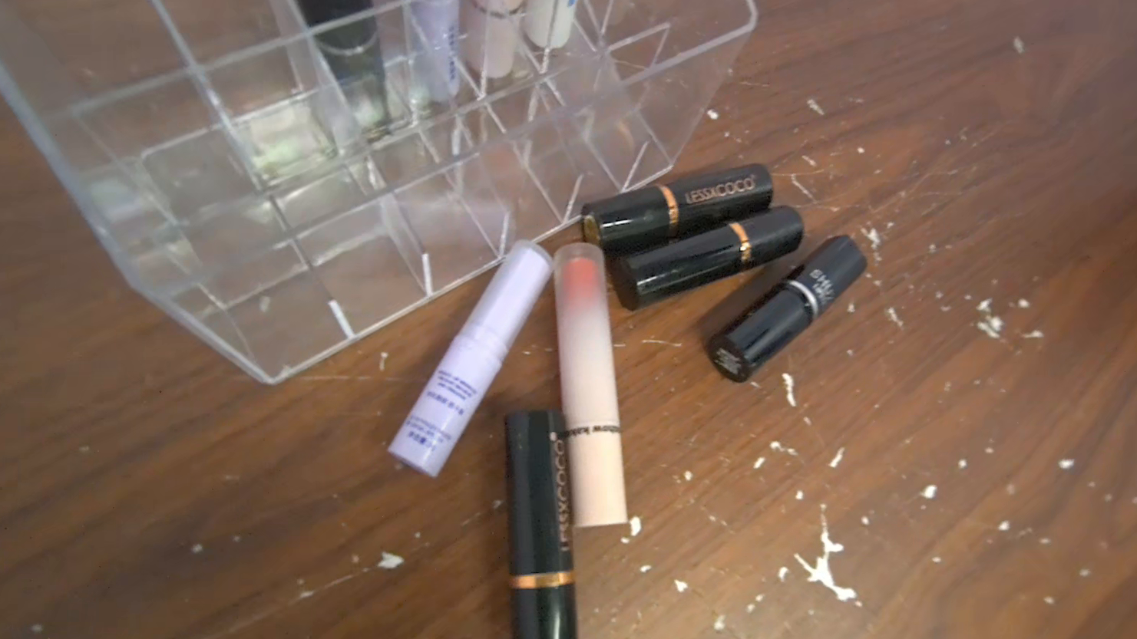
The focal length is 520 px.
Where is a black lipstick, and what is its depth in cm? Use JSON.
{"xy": [779, 316], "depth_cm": 19.9}
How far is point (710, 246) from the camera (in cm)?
19.9
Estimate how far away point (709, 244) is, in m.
0.199
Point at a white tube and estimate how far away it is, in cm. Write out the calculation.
Location: (585, 335)
Endpoints: (575, 244), (601, 524)
Size in the image = sqrt((601 - 575)^2 + (524 - 244)^2) = 281 px
Physical size ≈ 9.3 cm
Distance from the camera = focal length * physical size / size in the image = 520 * 9.3 / 281 = 17.2 cm
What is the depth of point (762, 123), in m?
0.251
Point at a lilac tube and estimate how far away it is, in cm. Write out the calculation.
Location: (457, 387)
Endpoints: (410, 466), (540, 248)
Size in the image = sqrt((540 - 410)^2 + (466 - 248)^2) = 254 px
Physical size ≈ 8.2 cm
Distance from the camera = focal length * physical size / size in the image = 520 * 8.2 / 254 = 16.8 cm
